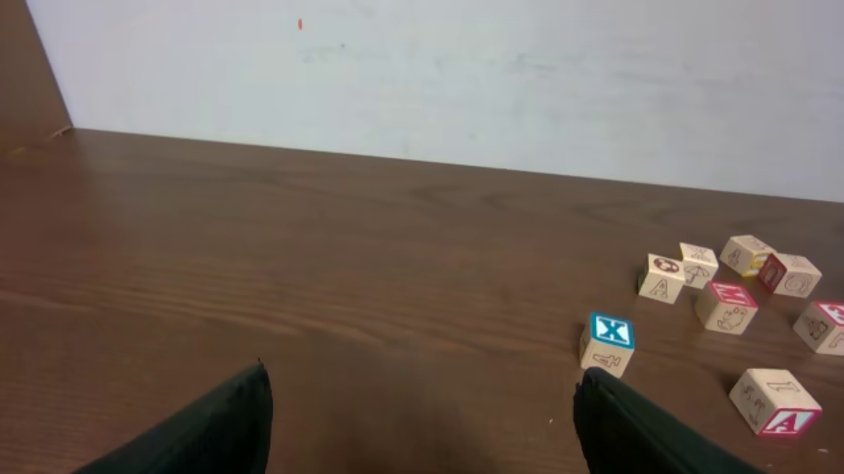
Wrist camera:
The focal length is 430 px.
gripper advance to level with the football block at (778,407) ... 11.7 cm
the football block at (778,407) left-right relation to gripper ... right
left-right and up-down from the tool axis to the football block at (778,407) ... right by 21.7 cm, down by 13.5 cm
